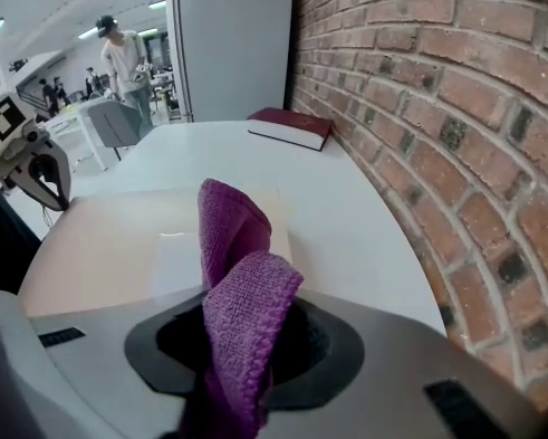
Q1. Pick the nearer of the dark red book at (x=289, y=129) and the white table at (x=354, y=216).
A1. the white table

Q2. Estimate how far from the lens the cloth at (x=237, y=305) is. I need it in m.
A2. 0.062 meters

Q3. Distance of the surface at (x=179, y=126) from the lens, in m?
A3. 0.469 meters

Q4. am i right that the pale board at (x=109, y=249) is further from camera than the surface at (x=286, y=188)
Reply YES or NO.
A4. NO

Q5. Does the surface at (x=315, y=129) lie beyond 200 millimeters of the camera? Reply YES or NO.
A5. YES

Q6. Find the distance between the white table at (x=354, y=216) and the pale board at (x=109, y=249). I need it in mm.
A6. 348 millimeters

